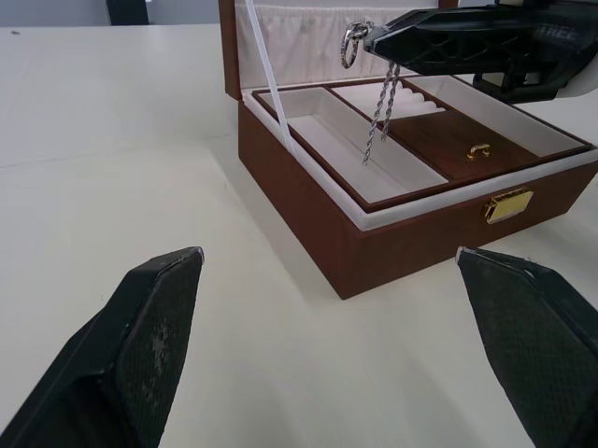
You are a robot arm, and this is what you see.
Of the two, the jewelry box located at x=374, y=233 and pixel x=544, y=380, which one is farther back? The jewelry box located at x=374, y=233 lies farther out.
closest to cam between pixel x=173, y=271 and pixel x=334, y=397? Pixel x=173, y=271 is the nearer one.
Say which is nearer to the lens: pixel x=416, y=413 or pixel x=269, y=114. Pretty sure it's pixel x=416, y=413.
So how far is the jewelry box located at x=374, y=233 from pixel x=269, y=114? 124mm
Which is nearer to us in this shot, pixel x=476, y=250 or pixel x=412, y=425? Pixel x=476, y=250 is in front.
